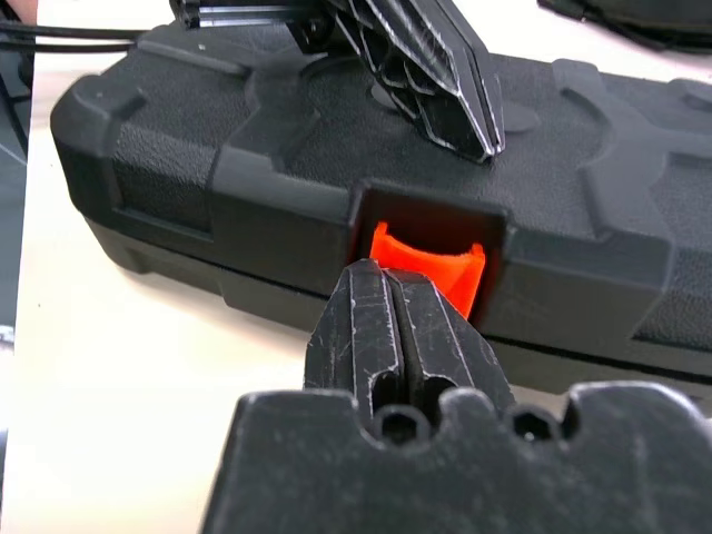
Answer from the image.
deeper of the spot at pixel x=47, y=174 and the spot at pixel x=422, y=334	the spot at pixel x=47, y=174
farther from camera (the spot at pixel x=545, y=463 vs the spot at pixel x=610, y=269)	the spot at pixel x=610, y=269
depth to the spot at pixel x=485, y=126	5.0 in
